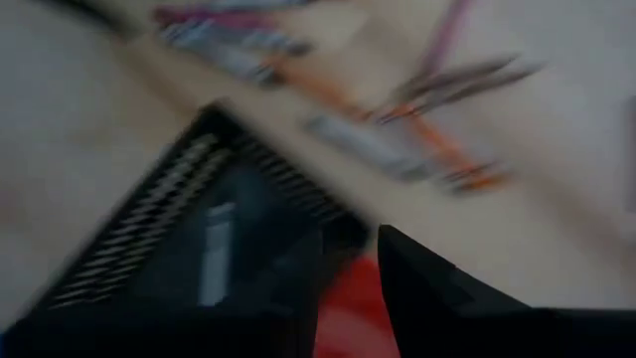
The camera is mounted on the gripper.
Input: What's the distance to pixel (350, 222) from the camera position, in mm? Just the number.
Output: 172
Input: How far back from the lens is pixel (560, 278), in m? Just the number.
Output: 0.230
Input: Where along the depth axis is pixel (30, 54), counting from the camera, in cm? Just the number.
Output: 21.8
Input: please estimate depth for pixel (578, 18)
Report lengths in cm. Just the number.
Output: 25.9
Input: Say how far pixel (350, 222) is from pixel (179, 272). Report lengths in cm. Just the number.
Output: 11.9
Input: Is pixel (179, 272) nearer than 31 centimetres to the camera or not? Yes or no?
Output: yes
